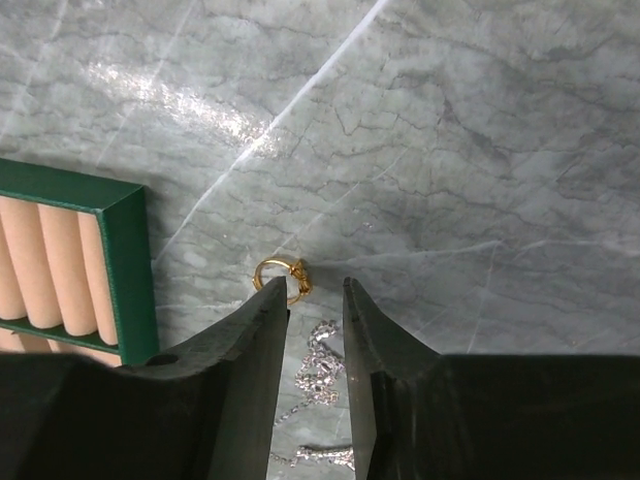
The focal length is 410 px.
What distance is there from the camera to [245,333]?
0.092m

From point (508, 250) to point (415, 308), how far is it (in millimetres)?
41

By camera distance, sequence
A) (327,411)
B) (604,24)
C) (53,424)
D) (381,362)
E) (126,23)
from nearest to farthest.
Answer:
(53,424), (381,362), (604,24), (126,23), (327,411)

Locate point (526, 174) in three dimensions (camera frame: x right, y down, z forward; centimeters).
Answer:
(6.7, -2.1, 12.9)

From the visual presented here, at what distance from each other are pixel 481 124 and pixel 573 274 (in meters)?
0.065

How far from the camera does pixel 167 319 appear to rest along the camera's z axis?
188 millimetres

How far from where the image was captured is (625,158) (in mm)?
122

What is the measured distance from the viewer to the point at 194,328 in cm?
18.8

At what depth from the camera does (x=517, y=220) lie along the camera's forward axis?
0.448 ft

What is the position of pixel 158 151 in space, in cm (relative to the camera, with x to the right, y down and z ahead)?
(-6.0, -3.3, 15.0)

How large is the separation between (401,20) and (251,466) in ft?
0.403

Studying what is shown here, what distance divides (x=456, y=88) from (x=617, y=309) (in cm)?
10.0

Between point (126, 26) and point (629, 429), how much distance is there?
0.520 feet

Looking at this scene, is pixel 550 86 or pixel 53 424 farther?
pixel 550 86

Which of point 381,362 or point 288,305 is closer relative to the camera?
point 381,362

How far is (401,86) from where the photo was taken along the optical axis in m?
0.125

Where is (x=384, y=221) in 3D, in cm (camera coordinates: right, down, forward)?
(2.3, -0.7, 14.6)

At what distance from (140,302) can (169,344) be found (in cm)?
3.2

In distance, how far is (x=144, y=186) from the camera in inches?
6.23

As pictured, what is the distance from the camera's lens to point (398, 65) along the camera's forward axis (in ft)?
0.401

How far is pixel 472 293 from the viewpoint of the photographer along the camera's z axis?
0.153 m

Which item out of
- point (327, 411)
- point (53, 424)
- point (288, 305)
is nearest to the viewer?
point (53, 424)

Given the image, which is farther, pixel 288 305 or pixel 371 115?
pixel 288 305
